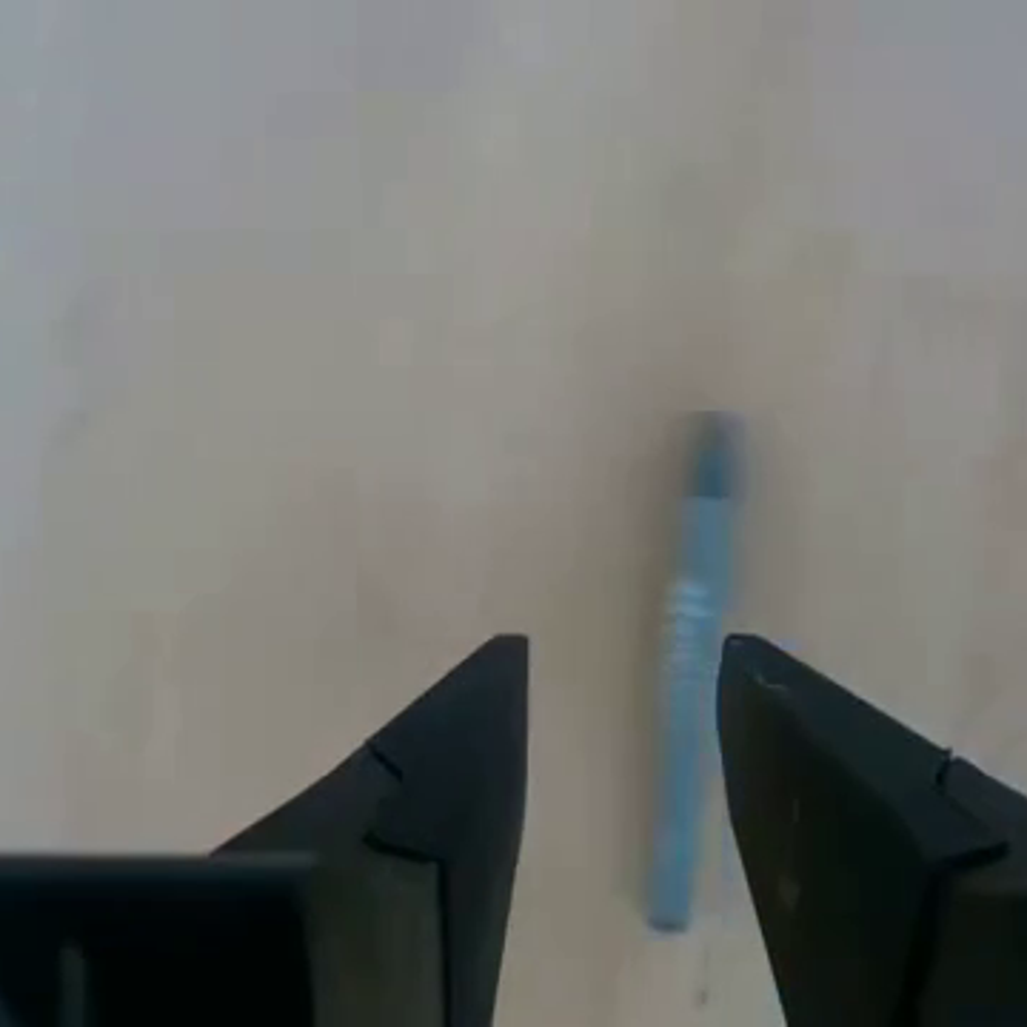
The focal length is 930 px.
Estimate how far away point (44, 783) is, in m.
0.17
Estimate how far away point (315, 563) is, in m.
0.17
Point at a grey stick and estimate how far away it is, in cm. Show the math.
Location: (688, 671)
Opposite edges: (665, 931), (716, 415)
Size in pixels = √((716 - 665)² + (931 - 415)²) = 519 px
True size ≈ 9.2 cm
Depth = focal length · true size / size in pixels = 930 · 9.2 / 519 = 16.5 cm
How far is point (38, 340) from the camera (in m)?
0.17
